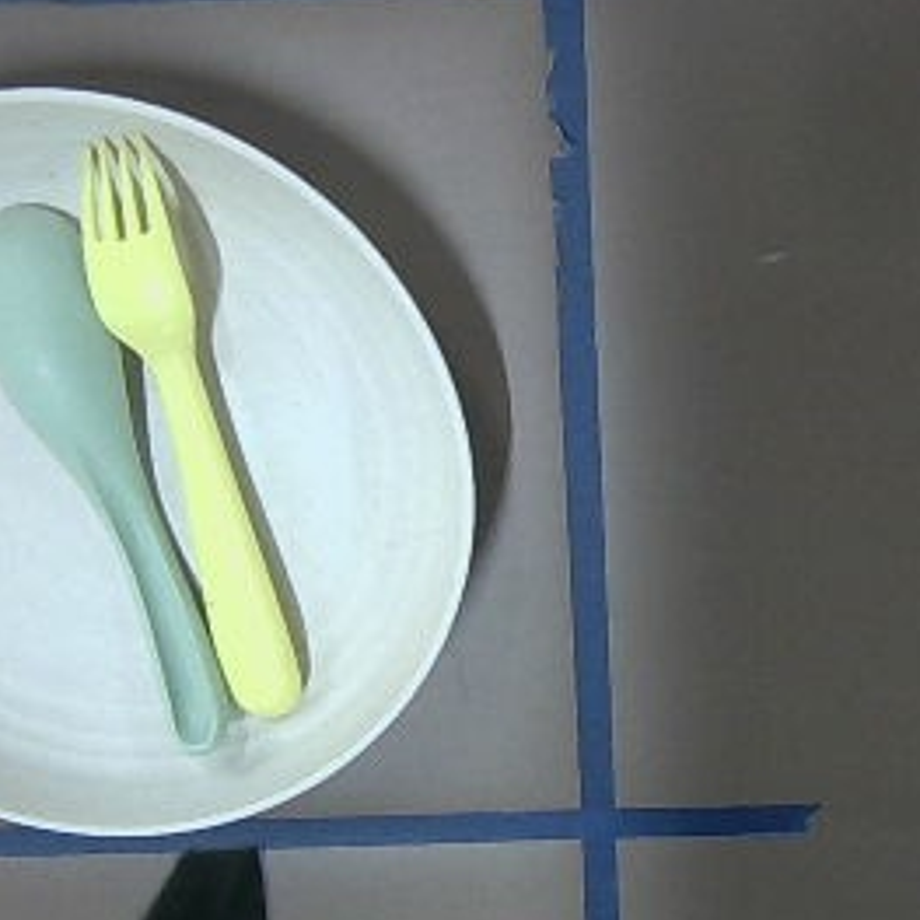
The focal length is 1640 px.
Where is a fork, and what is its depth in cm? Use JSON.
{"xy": [138, 281], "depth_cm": 40.2}
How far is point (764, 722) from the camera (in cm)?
46.2
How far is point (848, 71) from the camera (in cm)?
40.4
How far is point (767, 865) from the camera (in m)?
0.477
